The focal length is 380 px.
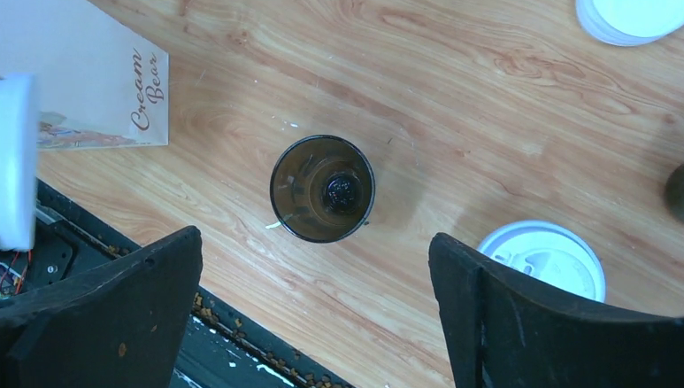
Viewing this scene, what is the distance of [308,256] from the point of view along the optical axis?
16.04 inches

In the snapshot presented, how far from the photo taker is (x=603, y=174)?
1.171ft

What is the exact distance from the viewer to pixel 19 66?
27.2 centimetres

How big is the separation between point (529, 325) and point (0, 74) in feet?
1.160

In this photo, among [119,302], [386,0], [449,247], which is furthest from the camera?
[386,0]

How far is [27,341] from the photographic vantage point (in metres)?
0.062

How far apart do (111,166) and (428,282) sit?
401 mm

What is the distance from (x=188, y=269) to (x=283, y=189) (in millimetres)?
205

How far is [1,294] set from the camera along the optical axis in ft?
1.582

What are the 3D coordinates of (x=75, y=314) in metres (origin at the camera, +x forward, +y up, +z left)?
(0.074, -0.024, 0.053)

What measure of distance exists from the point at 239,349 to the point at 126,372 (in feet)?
1.167

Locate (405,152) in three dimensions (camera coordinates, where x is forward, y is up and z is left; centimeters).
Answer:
(39.2, 4.2, -6.5)

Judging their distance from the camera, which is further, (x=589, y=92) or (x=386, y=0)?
(x=386, y=0)

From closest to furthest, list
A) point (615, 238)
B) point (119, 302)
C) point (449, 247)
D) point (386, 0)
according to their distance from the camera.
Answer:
point (119, 302) → point (449, 247) → point (615, 238) → point (386, 0)

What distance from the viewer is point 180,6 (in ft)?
1.479

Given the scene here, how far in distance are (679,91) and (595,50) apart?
78 mm

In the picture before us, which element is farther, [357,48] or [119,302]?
[357,48]

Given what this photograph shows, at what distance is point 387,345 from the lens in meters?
0.388

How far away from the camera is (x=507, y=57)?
0.377 m

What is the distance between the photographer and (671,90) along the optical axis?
34.9cm

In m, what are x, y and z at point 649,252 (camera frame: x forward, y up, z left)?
(0.348, -0.052, -0.276)

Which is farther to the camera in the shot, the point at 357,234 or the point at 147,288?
the point at 357,234

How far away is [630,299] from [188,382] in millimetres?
456
